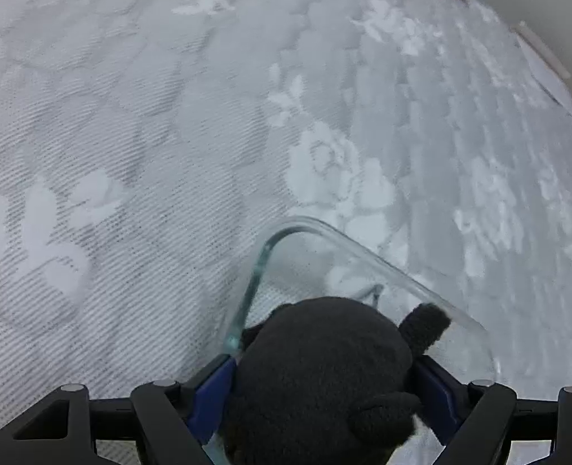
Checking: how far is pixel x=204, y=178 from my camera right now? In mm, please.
About 263 millimeters.
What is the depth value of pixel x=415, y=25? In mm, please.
Around 567 millimeters.
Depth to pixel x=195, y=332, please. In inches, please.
Pixel x=195, y=332 sits about 8.6 inches away.
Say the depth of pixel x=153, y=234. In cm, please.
Roughly 22.9 centimeters.
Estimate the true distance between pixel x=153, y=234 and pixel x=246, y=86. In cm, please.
Roughly 15.1 centimeters.
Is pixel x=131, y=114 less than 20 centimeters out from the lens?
nope
